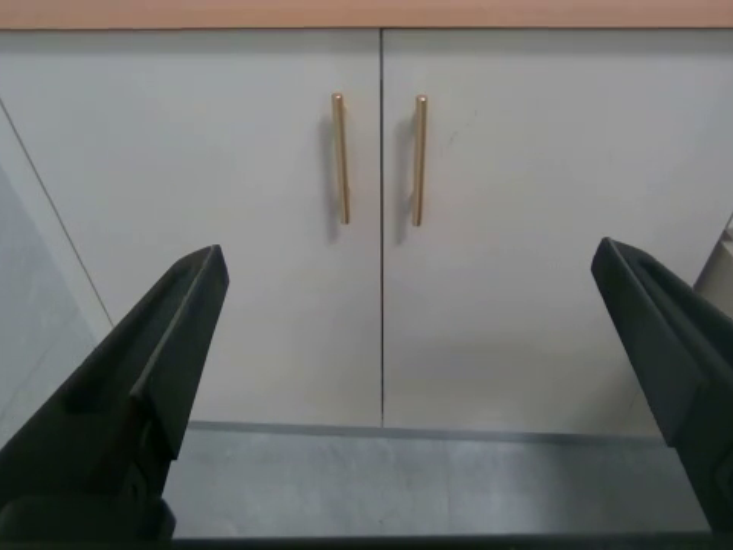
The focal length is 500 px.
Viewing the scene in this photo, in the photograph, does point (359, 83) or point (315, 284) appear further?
point (315, 284)

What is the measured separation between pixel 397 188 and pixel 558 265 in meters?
0.23

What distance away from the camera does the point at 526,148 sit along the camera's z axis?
0.51 metres

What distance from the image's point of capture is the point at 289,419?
2.799 ft

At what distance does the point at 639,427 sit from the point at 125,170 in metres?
0.85

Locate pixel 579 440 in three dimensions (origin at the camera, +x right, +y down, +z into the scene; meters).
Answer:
(0.413, 0.323, 0.930)

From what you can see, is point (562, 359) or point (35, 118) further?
point (562, 359)

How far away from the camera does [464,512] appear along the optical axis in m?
0.84

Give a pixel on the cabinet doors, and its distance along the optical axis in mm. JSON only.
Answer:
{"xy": [371, 229], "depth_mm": 587}

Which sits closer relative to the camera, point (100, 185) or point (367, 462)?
point (100, 185)

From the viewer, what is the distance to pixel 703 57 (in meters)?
0.44

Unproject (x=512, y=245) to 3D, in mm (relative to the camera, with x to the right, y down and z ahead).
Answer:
(174, -35, 587)

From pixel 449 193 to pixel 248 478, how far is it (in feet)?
2.19

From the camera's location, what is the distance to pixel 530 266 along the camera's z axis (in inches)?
23.87

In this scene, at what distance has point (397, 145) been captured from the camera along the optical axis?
516 millimetres

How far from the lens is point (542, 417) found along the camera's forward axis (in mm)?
806

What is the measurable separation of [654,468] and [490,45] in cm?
83.8

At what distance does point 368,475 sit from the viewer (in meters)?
0.90
